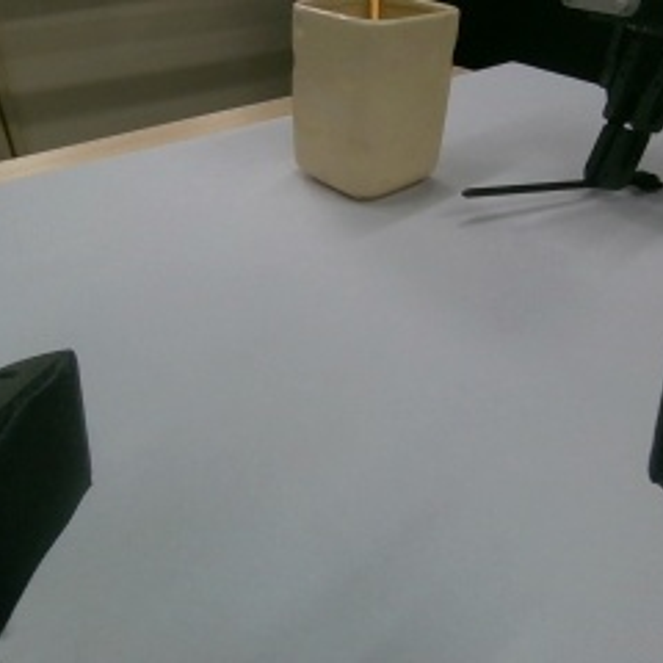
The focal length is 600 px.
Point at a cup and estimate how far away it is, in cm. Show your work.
Location: (374, 95)
Edges: (291, 99), (446, 99)
Span in the image = 446 - 291 = 155 px
Real span ≈ 9.9 cm
Depth = focal length · real span / span in the image = 600 · 9.9 / 155 = 38.3 cm
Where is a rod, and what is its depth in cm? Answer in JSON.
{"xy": [526, 189], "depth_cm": 39.2}
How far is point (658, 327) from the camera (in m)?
0.295
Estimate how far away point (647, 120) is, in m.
0.372
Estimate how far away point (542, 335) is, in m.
0.289
